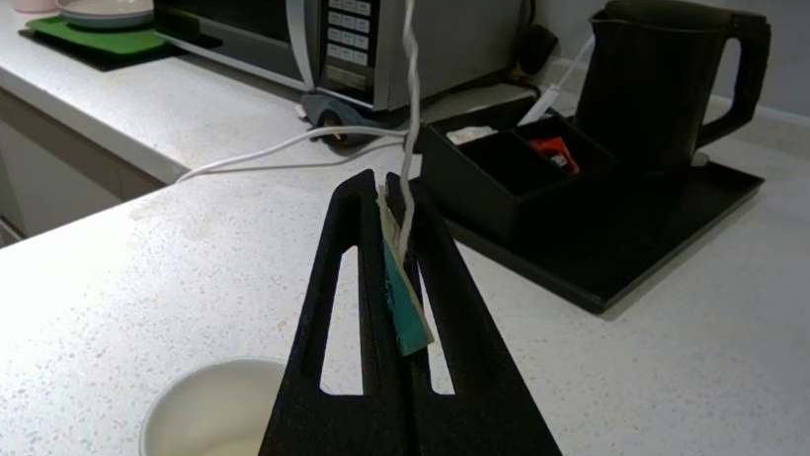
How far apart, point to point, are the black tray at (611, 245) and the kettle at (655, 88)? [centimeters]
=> Approx. 16.5 cm.
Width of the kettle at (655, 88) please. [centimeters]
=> Approx. 16.7 cm.
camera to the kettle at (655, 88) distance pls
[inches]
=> Approx. 24.2 in.
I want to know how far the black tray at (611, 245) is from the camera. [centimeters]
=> Approx. 57.6 cm.
